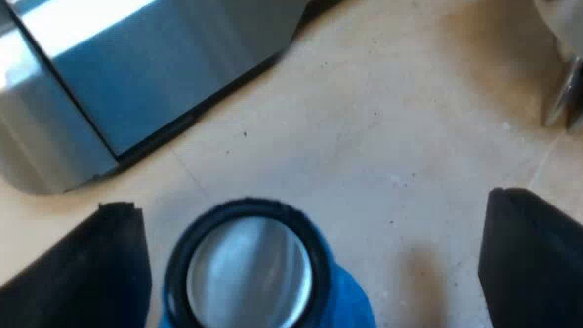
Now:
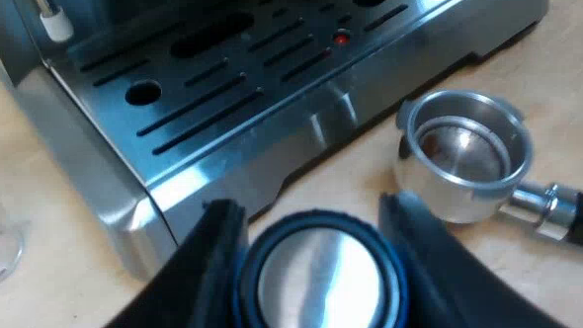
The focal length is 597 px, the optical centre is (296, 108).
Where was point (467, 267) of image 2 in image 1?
on the gripper
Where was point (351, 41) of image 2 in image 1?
out of view
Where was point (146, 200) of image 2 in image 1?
[14, 34]
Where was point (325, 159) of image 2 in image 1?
out of view
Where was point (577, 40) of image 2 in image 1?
out of view
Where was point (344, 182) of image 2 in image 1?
[405, 19]
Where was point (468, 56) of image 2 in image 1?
out of view
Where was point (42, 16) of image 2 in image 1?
out of view
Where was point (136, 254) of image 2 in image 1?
[9, 143]
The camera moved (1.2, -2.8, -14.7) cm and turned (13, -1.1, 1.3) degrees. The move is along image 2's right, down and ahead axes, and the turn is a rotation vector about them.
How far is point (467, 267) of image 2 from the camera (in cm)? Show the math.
Same point in image 1: it moves with the camera, so can't triangulate
Estimated depth ≈ 8.7 cm
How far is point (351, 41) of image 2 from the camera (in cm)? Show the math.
Same point in image 1: out of view, so can't triangulate
Estimated depth ≈ 34.4 cm
